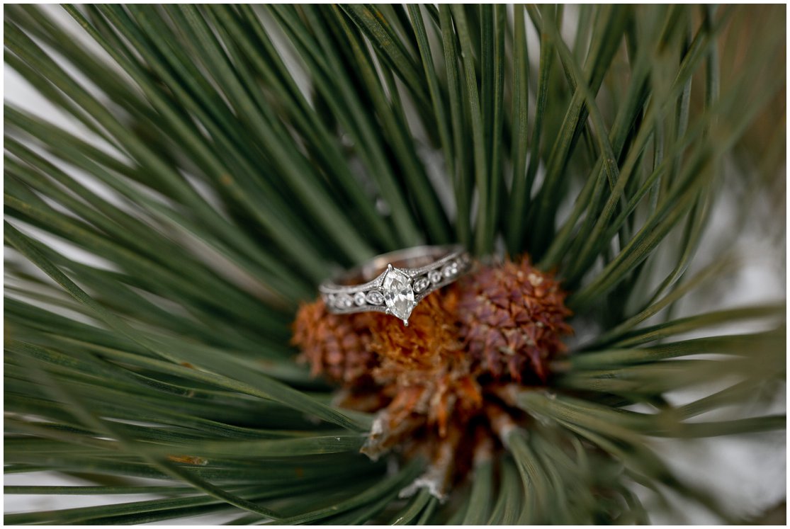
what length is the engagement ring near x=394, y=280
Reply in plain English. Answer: It's about 21 millimeters long.
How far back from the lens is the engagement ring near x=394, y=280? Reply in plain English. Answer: 100 millimeters from the camera.
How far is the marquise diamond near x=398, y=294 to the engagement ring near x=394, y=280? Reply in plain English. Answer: roughly 2 millimeters
